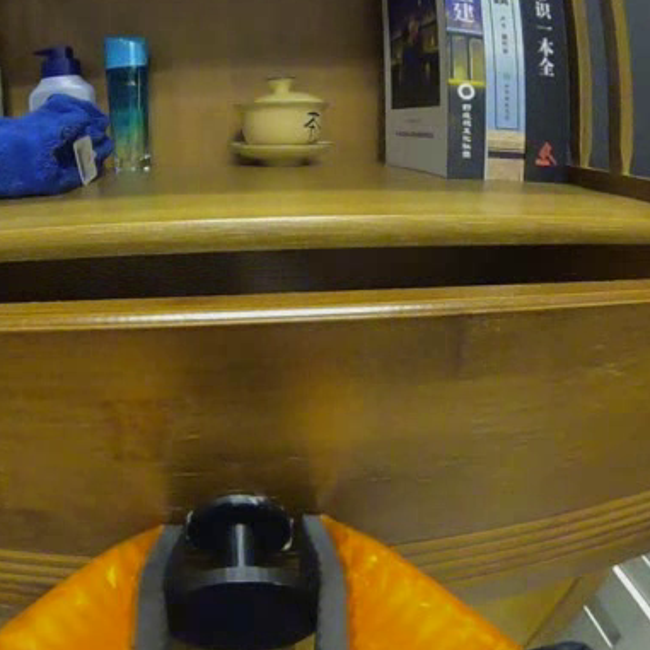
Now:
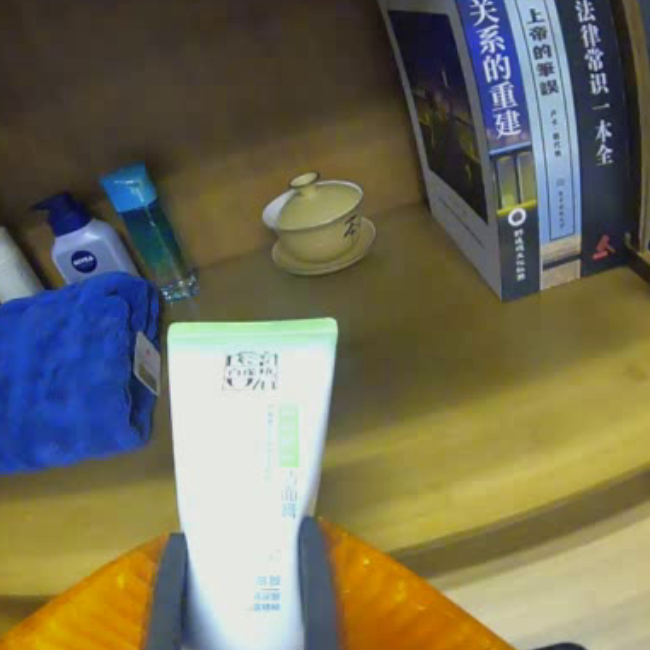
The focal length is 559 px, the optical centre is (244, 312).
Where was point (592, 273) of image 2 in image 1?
[535, 179]
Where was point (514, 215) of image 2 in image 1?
[463, 89]
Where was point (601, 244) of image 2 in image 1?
[543, 152]
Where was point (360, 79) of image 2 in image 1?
[350, 36]
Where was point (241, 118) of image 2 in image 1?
[239, 40]
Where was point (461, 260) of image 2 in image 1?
[406, 170]
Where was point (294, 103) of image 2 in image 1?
[287, 40]
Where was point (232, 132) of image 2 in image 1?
[228, 50]
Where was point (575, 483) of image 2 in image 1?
[535, 221]
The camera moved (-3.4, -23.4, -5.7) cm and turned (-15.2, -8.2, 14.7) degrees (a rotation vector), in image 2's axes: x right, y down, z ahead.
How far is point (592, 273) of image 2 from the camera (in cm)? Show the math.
Same point in image 1: (535, 179)
Lens distortion: too large to triangulate
Depth ≈ 35.3 cm
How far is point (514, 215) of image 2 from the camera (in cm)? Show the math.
Same point in image 1: (463, 89)
Lens distortion: too large to triangulate
Depth ≈ 32.2 cm
